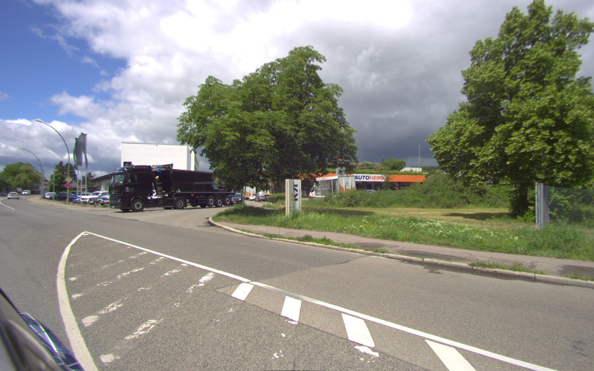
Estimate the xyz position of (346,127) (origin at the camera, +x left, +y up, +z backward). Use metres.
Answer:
(-3.34, 3.44, -19.25)

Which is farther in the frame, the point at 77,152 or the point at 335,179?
the point at 77,152

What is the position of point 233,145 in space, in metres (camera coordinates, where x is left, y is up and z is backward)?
(2.97, 1.90, -15.58)

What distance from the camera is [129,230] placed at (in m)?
12.4

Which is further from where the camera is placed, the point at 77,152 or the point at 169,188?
the point at 77,152

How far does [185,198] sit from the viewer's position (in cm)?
3022

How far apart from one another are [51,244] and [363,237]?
9418 mm

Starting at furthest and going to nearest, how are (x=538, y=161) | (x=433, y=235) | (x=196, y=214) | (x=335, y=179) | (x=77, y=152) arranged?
1. (x=77, y=152)
2. (x=335, y=179)
3. (x=196, y=214)
4. (x=538, y=161)
5. (x=433, y=235)

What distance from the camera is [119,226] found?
14.3 metres

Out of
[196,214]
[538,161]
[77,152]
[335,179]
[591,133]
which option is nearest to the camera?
[591,133]

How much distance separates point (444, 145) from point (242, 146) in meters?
12.9

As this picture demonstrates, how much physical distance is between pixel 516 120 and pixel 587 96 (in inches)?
115

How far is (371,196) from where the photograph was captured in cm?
3231

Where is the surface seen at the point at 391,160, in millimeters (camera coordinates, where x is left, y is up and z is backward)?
(-19910, 4754, -62243)

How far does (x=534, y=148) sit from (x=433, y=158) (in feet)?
21.7

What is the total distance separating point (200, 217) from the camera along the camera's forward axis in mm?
21169

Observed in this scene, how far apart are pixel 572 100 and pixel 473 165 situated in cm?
512

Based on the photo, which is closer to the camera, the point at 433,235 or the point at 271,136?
the point at 433,235

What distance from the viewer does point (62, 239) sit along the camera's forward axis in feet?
31.4

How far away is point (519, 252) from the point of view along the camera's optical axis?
25.6 ft

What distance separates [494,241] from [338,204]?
21849 mm

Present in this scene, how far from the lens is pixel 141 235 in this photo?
11.1 meters

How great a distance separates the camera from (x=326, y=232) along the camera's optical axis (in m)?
11.6
